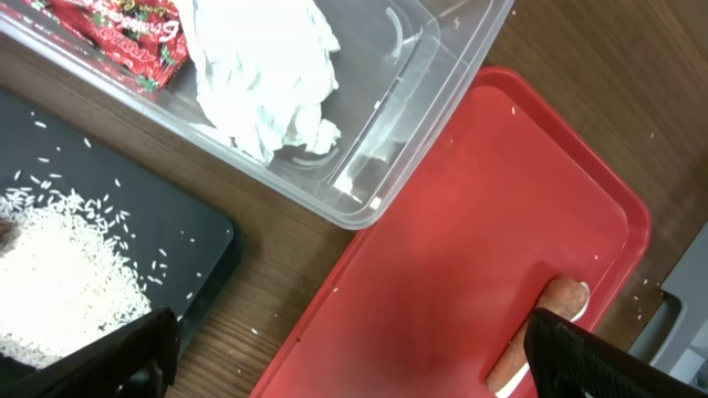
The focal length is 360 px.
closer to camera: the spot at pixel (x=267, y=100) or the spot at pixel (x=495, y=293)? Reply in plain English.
Looks like the spot at pixel (x=267, y=100).
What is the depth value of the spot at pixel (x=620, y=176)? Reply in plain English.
It's roughly 393 mm from the lens.
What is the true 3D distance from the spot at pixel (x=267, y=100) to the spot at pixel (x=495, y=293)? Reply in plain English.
The distance is about 292 mm.
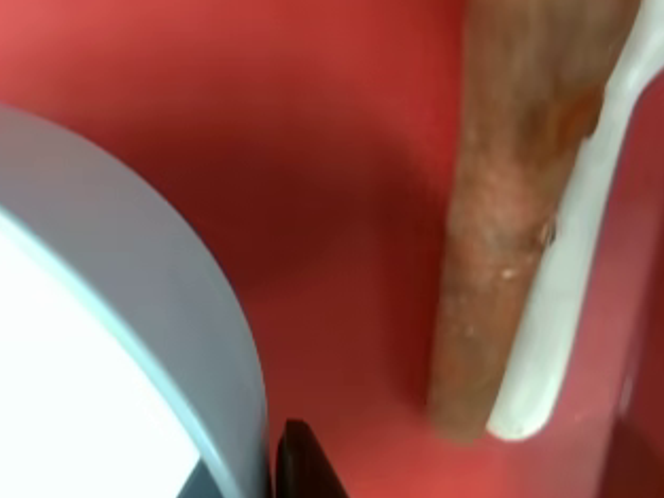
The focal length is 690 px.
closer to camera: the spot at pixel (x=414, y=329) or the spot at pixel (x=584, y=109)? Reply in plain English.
Looks like the spot at pixel (x=584, y=109).
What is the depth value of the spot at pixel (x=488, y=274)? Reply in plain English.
It's roughly 169 mm from the lens.
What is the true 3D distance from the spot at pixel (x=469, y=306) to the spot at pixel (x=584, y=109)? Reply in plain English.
The distance is about 54 mm.
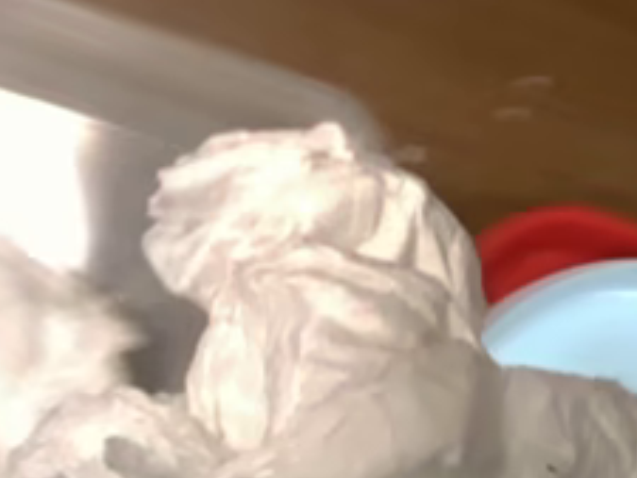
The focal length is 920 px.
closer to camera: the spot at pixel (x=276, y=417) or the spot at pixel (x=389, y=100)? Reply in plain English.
Looks like the spot at pixel (x=276, y=417).
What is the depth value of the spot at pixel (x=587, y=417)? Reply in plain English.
It's roughly 103 mm from the lens.
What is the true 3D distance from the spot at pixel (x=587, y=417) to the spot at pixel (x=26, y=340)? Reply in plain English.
The distance is about 236 mm.
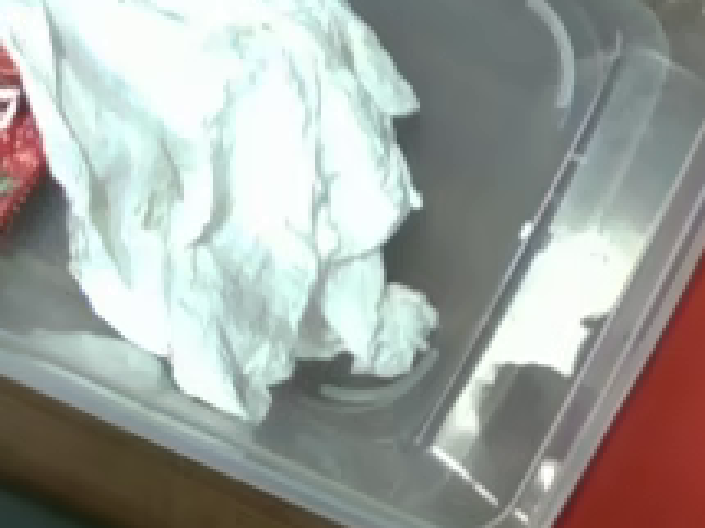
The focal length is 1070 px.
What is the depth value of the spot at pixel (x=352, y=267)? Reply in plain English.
It's roughly 317 mm from the lens.
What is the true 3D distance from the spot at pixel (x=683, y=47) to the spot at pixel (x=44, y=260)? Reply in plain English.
The distance is about 200 mm.
